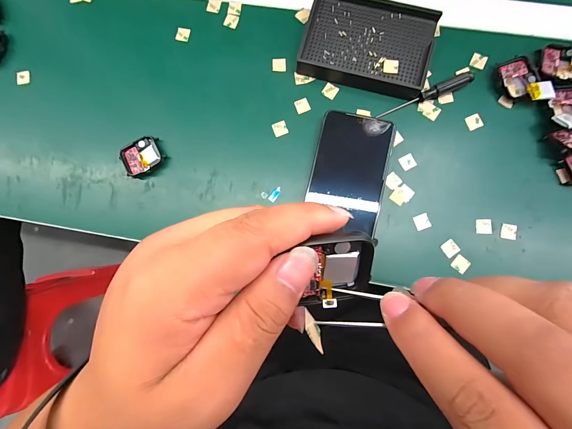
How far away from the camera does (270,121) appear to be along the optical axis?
1.011 feet

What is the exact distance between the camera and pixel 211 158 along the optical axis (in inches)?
12.09

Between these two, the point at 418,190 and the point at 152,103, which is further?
the point at 152,103

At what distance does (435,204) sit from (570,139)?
146 mm

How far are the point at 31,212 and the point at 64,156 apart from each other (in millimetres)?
74

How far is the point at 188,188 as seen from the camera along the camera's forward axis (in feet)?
1.00

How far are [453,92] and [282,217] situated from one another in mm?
300

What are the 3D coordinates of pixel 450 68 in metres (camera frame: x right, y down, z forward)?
(0.184, -0.163, 0.302)

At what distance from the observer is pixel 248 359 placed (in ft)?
0.32

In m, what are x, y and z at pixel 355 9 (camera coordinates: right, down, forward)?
(0.077, -0.228, 0.301)

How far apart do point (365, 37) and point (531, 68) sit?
17.9 centimetres

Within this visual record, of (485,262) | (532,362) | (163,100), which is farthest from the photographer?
(163,100)

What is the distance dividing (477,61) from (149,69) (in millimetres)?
380

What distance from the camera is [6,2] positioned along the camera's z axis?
0.34 m

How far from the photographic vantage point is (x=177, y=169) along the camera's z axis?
31.0 cm

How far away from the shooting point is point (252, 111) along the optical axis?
1.019ft

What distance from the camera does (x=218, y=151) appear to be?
0.31 meters

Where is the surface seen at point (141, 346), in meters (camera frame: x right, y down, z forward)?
(-0.047, 0.043, 0.088)

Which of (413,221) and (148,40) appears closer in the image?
(413,221)

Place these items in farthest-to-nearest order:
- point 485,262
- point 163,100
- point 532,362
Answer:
point 163,100, point 485,262, point 532,362

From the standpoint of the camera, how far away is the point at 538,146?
289mm

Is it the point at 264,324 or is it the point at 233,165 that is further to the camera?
the point at 233,165

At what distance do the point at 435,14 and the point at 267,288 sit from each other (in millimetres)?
351
